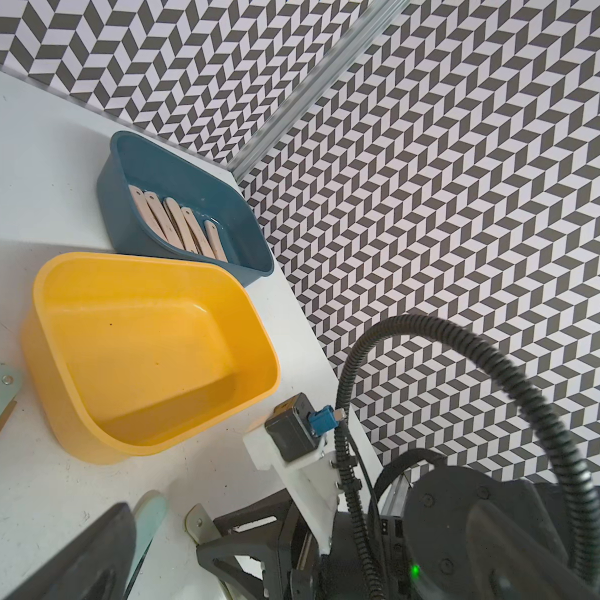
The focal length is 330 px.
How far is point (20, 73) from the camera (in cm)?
42.2
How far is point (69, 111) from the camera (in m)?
0.436
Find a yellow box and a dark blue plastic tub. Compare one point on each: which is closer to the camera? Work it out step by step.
Yellow box: at (149, 351), depth ≈ 36.4 cm
Dark blue plastic tub: at (142, 165), depth ≈ 44.8 cm
Compare the depths: 36.4 < 44.8
Closer to the camera: yellow box
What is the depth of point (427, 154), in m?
0.646
